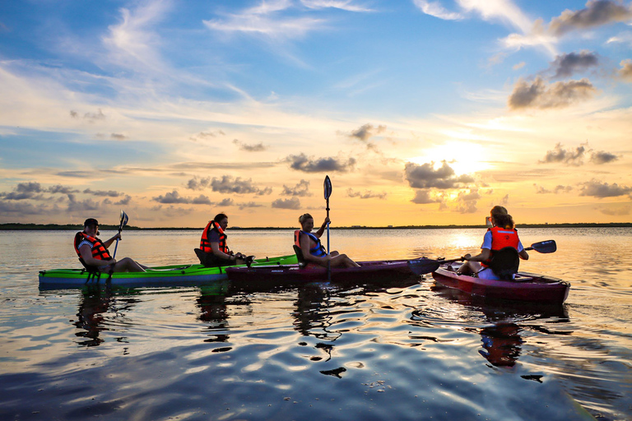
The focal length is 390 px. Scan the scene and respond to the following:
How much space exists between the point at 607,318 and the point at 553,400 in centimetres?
425

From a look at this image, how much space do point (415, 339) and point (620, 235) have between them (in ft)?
183

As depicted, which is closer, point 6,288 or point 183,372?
point 183,372

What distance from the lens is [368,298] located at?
8875 millimetres

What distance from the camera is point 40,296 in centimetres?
967

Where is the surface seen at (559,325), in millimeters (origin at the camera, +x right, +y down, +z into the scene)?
(3913, 1847, 6258)

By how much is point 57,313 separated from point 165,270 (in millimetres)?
4374

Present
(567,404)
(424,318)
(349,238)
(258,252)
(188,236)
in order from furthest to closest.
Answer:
(188,236), (349,238), (258,252), (424,318), (567,404)

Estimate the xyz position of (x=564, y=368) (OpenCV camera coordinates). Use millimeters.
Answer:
(2723, 1733, 4254)

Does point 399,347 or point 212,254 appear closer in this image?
point 399,347

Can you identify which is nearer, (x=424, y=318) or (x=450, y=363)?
(x=450, y=363)

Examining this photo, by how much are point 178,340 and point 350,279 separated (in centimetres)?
615

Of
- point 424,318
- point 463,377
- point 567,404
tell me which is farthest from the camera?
point 424,318

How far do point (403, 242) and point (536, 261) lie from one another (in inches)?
831

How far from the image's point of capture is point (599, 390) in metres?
3.67

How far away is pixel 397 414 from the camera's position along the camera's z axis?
3217mm

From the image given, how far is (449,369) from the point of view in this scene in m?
4.22

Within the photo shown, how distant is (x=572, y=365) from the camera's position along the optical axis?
4.36m

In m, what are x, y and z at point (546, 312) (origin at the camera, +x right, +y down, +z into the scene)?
(4.31, 1.90, 7.26)

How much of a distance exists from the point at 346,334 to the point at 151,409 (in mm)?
3057

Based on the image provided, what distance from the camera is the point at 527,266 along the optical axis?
15188 millimetres

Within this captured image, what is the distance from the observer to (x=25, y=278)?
1302cm

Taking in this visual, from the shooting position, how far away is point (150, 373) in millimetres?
4160
